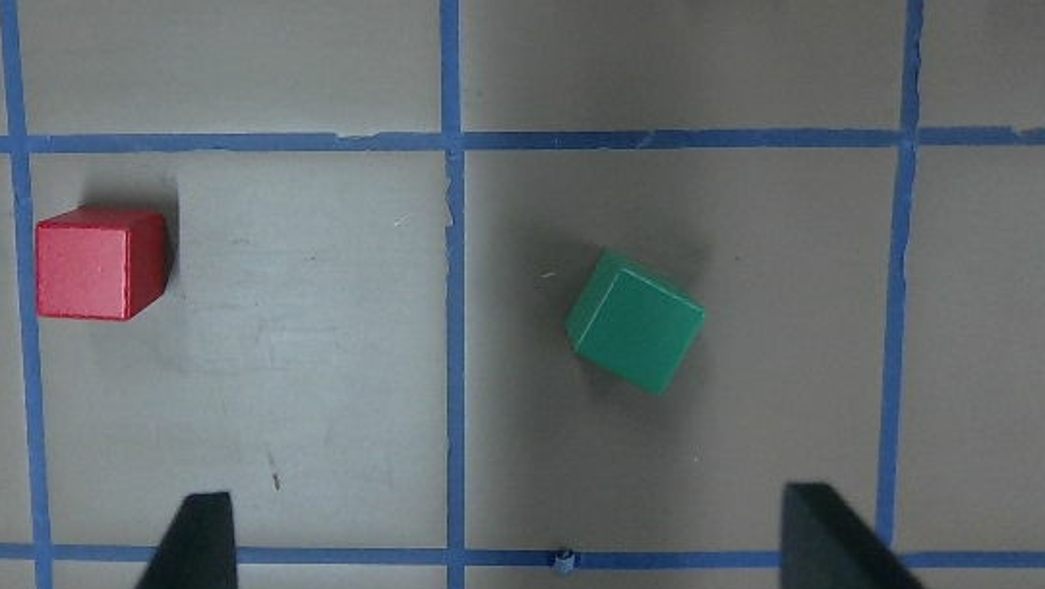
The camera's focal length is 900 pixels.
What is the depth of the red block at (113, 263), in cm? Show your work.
Actual size ≈ 6.4 cm
Opposite edges: (37, 263), (165, 263)
Size in pixels = 165 - 37 = 128 px
Depth = focal length × actual size / size in pixels = 900 × 6.4 / 128 = 45.0 cm
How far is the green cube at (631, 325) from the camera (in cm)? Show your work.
Actual size ≈ 5.2 cm
Opposite edges: (607, 369), (659, 277)
Size in pixels = √((659 - 607)² + (369 - 277)²) = 106 px
Depth = focal length × actual size / size in pixels = 900 × 5.2 / 106 = 44.2 cm
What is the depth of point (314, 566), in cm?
51.9
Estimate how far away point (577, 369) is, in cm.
49.9
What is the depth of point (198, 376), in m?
0.508
